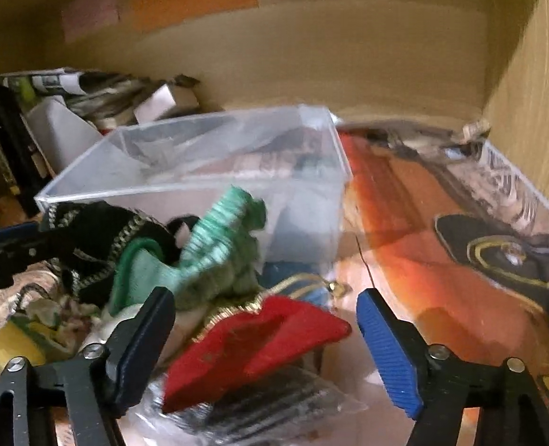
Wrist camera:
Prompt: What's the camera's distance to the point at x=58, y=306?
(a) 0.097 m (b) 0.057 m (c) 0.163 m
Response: (c) 0.163 m

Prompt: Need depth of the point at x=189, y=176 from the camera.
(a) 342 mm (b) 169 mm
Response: (a) 342 mm

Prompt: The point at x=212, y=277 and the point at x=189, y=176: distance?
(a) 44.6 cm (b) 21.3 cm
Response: (b) 21.3 cm

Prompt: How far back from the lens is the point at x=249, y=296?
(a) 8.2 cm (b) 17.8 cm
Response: (b) 17.8 cm

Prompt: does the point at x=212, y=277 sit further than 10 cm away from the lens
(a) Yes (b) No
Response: (a) Yes

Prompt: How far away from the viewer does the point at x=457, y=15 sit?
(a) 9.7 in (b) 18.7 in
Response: (a) 9.7 in

